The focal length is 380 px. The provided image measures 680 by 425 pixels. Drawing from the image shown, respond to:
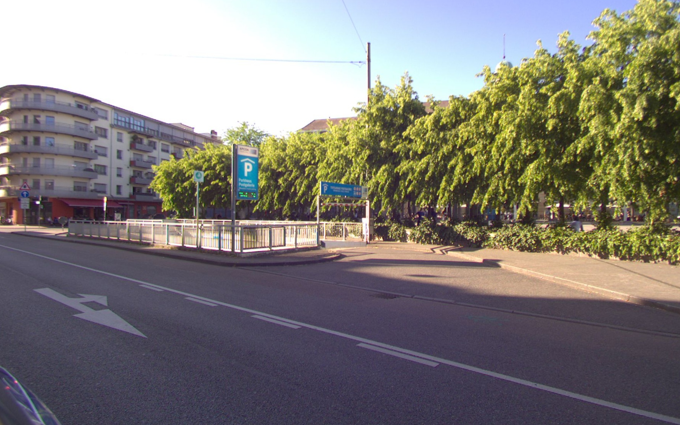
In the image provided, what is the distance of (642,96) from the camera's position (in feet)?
33.9

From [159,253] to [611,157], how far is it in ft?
52.1

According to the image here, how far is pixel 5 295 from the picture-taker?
23.3 ft

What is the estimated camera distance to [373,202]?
2091 centimetres

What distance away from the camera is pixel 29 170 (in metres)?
49.3

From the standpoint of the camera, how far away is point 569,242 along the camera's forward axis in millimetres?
13254

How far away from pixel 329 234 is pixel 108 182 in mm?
49653

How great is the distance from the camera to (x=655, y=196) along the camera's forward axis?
11165mm

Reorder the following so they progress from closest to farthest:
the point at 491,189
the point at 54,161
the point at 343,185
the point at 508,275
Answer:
the point at 508,275 → the point at 491,189 → the point at 343,185 → the point at 54,161

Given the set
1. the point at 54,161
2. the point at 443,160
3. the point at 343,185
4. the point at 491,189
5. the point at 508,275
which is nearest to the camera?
the point at 508,275

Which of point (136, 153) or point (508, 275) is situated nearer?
point (508, 275)

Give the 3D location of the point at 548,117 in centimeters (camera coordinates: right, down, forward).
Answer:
(705, -312, 1307)

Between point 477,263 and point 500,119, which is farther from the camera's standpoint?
point 500,119

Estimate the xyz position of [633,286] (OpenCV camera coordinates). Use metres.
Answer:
(6.01, 1.48, 8.02)

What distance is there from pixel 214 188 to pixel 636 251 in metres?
29.5

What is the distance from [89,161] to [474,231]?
58.8m

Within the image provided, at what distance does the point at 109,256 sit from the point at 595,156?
56.9 feet

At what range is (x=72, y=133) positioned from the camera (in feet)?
171

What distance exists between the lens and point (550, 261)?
11.9m

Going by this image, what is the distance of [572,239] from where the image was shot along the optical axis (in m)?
13.2

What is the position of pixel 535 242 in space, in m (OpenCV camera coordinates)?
(7.11, 1.05, 14.11)

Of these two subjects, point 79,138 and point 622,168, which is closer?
point 622,168

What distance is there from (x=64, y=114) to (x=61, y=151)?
5.00 m
